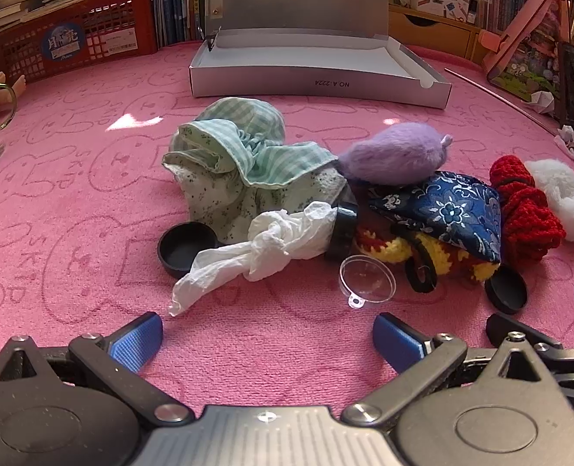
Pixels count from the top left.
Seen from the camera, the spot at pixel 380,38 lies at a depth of 19 inches.
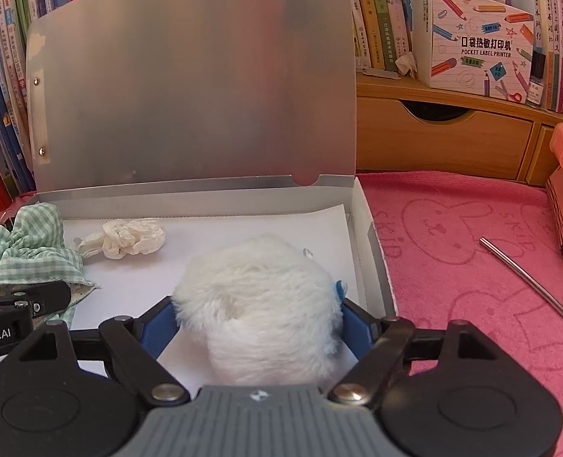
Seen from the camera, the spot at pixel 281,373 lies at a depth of 4 inches.
